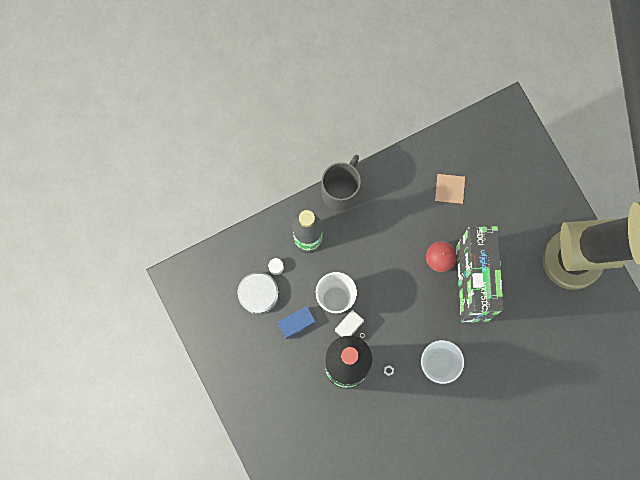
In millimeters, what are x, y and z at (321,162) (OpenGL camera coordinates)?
(4, 214, -3058)

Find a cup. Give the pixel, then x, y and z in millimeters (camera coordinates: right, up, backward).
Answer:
[336, 292], at (35, -111, -2339)

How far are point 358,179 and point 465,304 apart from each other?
1.108 feet

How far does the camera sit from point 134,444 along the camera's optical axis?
2.920 meters

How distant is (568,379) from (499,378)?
14.3 cm

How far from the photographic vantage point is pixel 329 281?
7.492 ft

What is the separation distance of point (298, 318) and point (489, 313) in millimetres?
397

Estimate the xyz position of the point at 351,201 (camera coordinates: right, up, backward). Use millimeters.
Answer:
(66, 80, -2315)

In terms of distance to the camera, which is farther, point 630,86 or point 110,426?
point 110,426

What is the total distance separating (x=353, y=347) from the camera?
80.38 inches

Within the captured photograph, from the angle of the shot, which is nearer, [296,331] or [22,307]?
[296,331]

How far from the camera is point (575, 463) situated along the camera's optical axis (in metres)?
2.277

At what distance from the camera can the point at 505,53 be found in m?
3.114

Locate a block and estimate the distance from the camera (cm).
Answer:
(349,324), 228.6 cm

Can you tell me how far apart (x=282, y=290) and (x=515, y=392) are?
0.530 metres

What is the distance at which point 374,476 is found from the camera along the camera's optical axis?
2.273 meters

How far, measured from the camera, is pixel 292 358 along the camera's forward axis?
2.318 m

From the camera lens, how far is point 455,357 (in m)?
2.280
